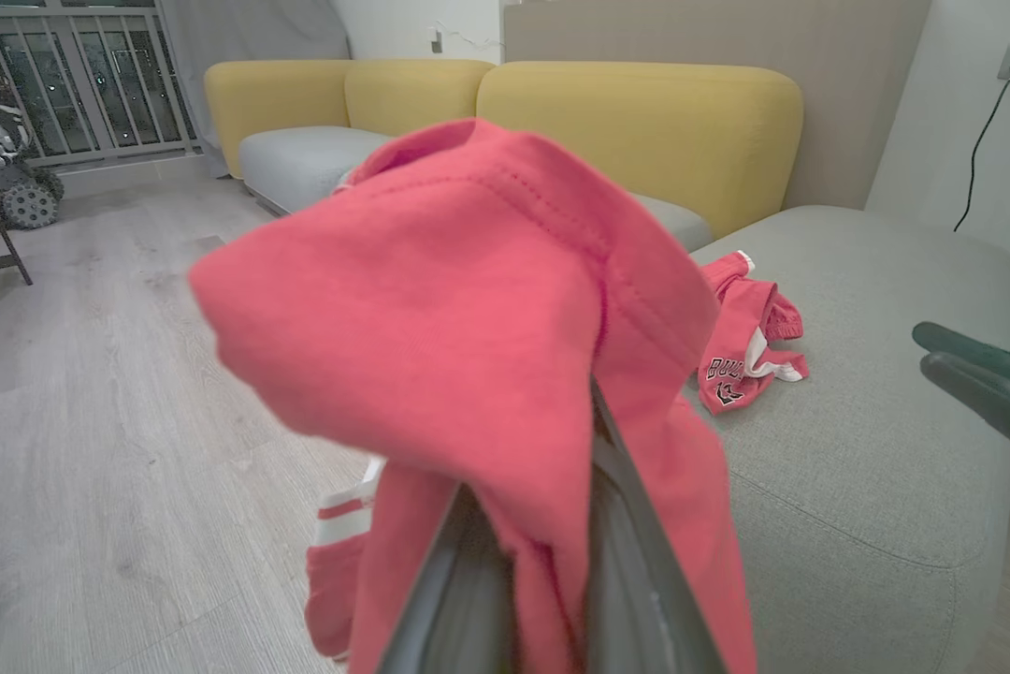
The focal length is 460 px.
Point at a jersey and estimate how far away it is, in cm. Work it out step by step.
Location: (747, 332)
Edge pixels: (737, 250), (756, 398)
Apparent size = √((756 - 737)² + (398 - 250)²) = 149 px
True size ≈ 17.0 cm
Depth = focal length × true size / apparent size = 460 × 17.0 / 149 = 52.5 cm
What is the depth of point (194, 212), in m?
2.257
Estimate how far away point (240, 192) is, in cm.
257.5
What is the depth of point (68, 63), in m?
2.445
